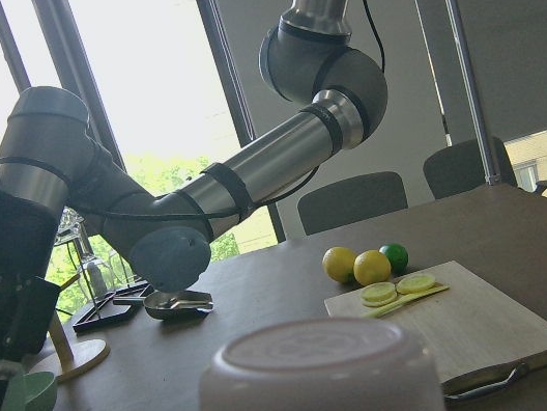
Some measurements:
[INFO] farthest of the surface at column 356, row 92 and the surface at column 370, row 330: the surface at column 356, row 92
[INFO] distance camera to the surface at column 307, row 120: 592 millimetres
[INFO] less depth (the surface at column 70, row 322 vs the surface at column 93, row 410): the surface at column 93, row 410
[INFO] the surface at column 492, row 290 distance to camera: 682 millimetres
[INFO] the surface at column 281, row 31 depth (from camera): 701 millimetres
